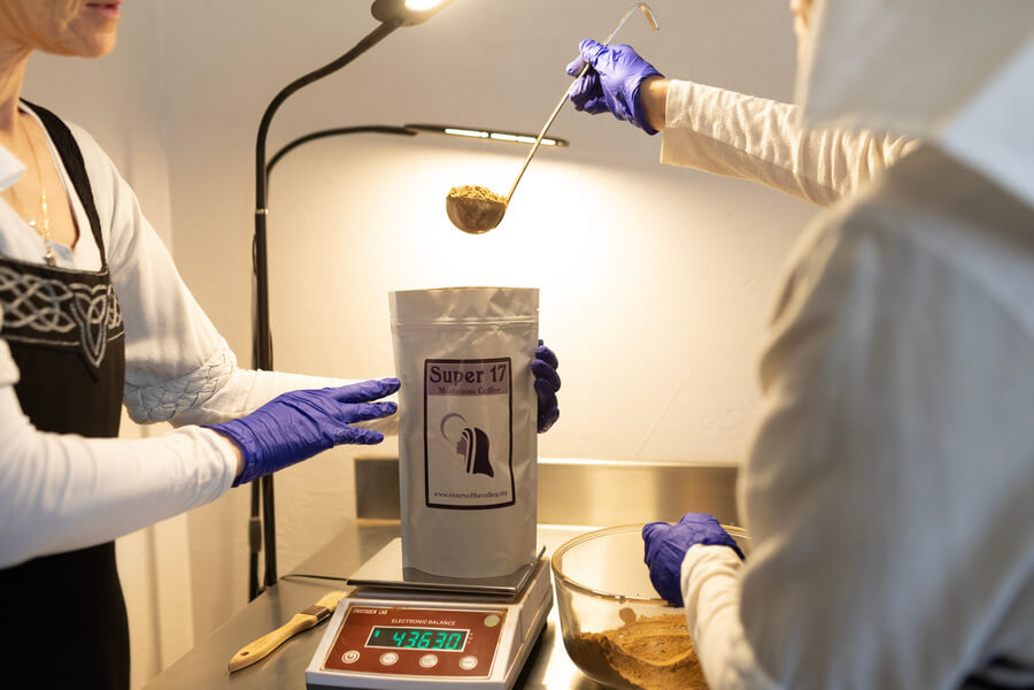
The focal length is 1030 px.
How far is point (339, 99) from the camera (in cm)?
156.1
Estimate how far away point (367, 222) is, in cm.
157.8
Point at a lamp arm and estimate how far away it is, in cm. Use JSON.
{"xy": [260, 259], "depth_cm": 142.1}
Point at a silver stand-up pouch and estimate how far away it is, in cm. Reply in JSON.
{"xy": [468, 428], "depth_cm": 101.0}
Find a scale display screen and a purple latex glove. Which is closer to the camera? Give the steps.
Scale display screen: at (417, 638), depth ≈ 94.9 cm
Purple latex glove: at (308, 424), depth ≈ 105.2 cm
Depths: 94.9 < 105.2
Closer to the camera: scale display screen
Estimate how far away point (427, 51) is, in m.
1.54
